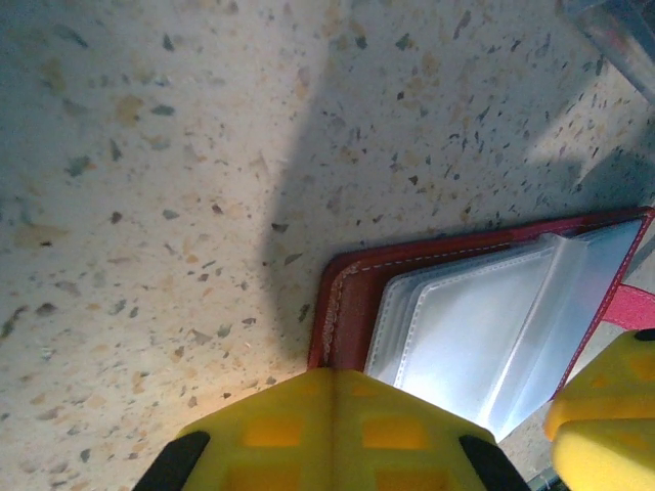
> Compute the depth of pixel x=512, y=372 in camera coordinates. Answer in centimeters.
~14.7 centimeters.
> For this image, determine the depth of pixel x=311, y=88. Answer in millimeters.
~61 millimeters.
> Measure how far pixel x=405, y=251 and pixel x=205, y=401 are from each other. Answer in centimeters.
~5.3 centimeters.
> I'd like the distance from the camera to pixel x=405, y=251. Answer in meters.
~0.089 meters.
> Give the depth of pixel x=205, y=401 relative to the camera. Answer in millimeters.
~79 millimeters.
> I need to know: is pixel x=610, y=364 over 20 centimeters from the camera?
No.
